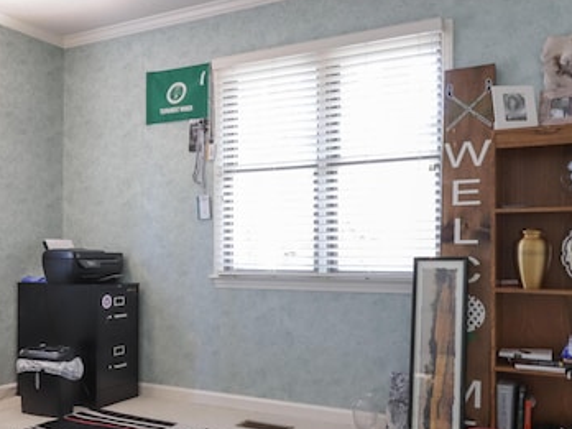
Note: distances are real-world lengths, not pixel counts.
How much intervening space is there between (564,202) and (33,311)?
11.1 feet

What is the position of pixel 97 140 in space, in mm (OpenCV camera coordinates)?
(-1456, -568, 4631)

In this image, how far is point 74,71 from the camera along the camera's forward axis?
4.77 meters

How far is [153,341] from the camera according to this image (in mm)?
4279

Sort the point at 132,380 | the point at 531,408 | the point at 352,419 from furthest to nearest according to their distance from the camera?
the point at 132,380, the point at 352,419, the point at 531,408

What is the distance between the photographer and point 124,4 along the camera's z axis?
4.17 metres

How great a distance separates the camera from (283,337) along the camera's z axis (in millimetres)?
3850

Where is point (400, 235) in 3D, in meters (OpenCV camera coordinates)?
(0.66, 0.13, 3.56)

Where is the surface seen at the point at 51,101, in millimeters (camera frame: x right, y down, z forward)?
(-1836, -884, 4691)

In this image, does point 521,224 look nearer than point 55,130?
Yes

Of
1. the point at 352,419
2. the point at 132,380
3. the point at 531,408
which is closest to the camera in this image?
the point at 531,408

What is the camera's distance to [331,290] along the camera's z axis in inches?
146

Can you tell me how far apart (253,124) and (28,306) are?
201 cm

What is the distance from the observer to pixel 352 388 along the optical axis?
362cm

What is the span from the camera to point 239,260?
4.05 metres

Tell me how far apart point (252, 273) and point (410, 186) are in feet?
3.81

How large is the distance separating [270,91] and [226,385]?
6.50 feet

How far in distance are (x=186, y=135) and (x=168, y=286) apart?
42.5 inches

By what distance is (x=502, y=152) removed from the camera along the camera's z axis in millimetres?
3239

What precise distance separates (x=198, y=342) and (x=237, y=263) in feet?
2.06

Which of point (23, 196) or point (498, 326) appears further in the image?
point (23, 196)

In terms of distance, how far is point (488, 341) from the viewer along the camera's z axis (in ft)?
10.4

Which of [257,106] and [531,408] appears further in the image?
[257,106]
